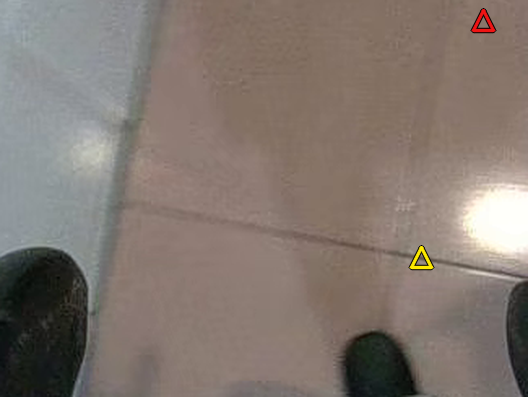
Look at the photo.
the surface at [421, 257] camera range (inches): 26
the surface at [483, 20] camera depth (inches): 26
